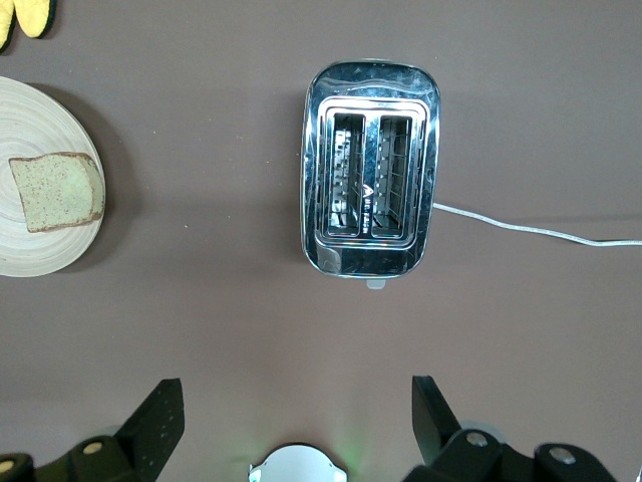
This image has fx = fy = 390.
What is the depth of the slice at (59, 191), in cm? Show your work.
True size ≈ 10.8 cm
Edges: (53, 153), (65, 226)
Apparent size = √((65 - 53)² + (226 - 153)²) = 74 px
Distance from the camera = focal length · true size / apparent size = 390 · 10.8 / 74 = 56.9 cm
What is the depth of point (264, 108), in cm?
59.7
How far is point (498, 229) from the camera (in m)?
0.64
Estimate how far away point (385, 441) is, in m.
0.74
